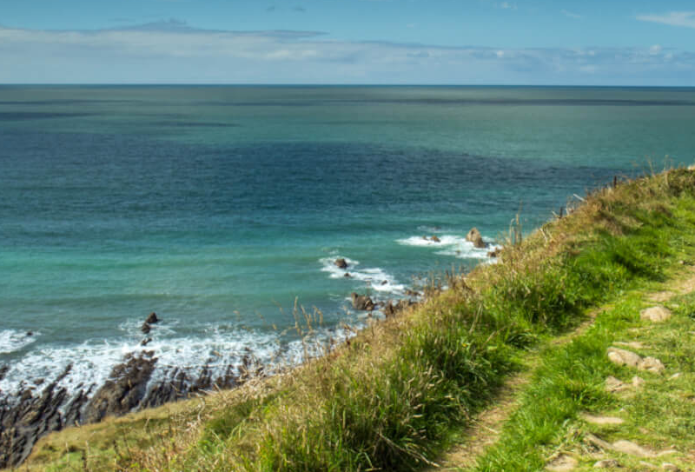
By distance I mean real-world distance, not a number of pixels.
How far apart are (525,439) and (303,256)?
35046 millimetres

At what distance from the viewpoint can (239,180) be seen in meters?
72.5

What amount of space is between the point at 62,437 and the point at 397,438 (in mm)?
15413

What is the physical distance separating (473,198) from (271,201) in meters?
16.9

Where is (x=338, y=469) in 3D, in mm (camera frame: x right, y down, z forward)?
(-76, 1967, 6031)

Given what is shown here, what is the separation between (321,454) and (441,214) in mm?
48700

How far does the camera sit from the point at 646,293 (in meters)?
12.5

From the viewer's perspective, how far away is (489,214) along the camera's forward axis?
177 ft

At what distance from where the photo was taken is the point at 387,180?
7191 centimetres

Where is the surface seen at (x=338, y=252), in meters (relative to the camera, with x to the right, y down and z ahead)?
(-0.52, 0.99, 42.57)

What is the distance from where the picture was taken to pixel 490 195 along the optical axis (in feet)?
206

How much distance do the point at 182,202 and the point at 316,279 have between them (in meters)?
27.0

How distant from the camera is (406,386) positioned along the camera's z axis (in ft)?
24.1

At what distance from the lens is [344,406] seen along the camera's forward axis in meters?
6.75

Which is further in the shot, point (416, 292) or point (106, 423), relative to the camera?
point (106, 423)

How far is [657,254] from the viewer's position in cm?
1511

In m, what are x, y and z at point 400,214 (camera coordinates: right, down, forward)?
(3.95, -1.59, 54.56)

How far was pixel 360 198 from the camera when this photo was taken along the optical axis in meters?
61.5

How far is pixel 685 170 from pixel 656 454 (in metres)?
20.1

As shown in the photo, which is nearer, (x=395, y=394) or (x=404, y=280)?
(x=395, y=394)

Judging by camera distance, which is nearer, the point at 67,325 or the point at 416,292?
the point at 416,292

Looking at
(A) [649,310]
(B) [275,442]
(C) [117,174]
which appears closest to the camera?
(B) [275,442]

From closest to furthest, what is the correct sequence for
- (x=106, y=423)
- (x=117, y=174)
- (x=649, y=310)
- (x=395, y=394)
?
1. (x=395, y=394)
2. (x=649, y=310)
3. (x=106, y=423)
4. (x=117, y=174)
